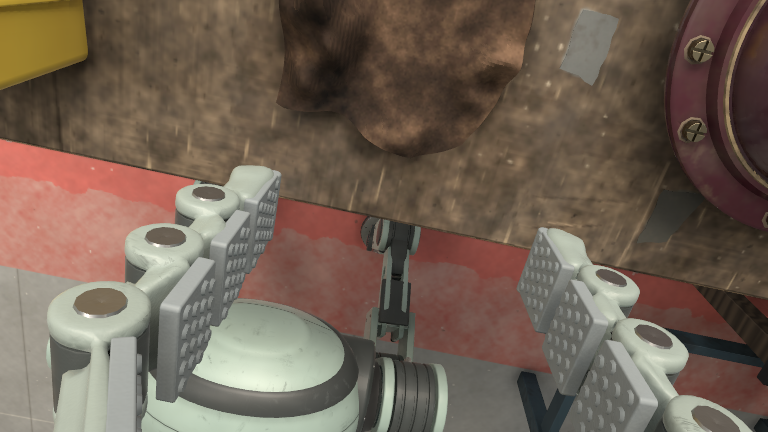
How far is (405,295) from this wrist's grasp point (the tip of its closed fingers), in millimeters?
681

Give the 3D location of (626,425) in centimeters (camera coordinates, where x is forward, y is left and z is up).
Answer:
(9.8, -4.4, -3.8)

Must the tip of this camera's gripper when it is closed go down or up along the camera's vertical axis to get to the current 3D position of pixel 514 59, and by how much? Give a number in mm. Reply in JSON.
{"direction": "up", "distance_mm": 95}

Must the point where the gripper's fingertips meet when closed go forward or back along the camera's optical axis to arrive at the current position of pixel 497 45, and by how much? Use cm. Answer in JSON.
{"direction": "forward", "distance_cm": 14.2}

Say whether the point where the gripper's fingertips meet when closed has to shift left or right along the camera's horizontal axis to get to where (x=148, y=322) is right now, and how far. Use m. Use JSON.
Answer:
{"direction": "left", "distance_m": 0.044}

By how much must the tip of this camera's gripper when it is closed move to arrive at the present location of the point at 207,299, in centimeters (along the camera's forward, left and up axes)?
(-4.3, 4.1, -0.6)

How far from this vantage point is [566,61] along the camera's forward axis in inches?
11.95

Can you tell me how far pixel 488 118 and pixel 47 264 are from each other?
116.2cm

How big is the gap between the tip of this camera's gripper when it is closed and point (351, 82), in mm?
186

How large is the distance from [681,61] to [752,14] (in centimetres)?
3.4

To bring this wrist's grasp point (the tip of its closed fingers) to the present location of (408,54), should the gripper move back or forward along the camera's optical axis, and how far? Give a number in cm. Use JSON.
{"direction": "forward", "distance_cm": 15.5}

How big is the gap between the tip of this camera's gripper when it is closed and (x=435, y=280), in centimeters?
100.0

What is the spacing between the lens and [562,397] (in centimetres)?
101.0

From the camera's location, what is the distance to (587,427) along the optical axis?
0.363 feet

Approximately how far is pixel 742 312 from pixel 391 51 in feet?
2.950

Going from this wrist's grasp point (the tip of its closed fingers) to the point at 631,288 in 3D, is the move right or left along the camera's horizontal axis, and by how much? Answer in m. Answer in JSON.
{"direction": "right", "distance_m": 0.056}

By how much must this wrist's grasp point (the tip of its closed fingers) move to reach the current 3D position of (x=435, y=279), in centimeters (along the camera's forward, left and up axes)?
(98.5, -10.4, -12.4)

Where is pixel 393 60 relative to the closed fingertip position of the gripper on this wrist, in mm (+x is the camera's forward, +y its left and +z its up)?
(157, 0, 100)

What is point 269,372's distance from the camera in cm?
52.3

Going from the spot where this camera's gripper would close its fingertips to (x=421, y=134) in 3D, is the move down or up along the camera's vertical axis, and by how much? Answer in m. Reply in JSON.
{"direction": "up", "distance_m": 0.059}
